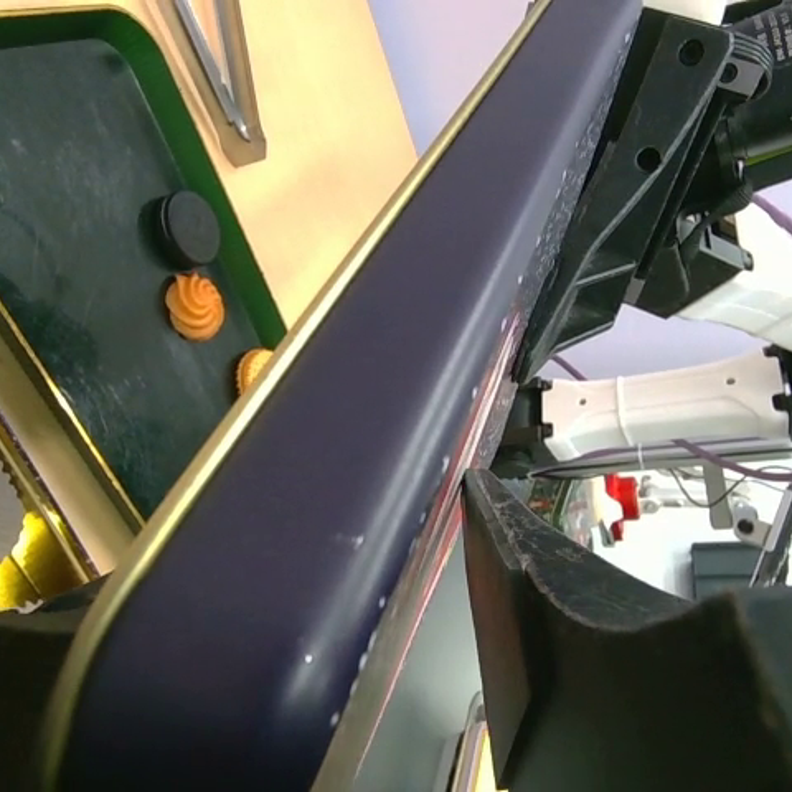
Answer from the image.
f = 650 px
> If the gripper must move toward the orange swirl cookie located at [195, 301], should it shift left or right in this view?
left
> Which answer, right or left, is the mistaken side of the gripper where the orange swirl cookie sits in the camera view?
right
